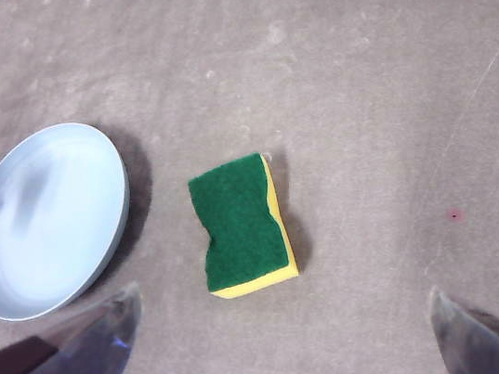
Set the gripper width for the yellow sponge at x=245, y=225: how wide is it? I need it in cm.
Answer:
5.9 cm.
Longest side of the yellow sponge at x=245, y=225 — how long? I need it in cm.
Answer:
10.4 cm.
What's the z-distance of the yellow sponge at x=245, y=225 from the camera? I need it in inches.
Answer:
12.5 in.
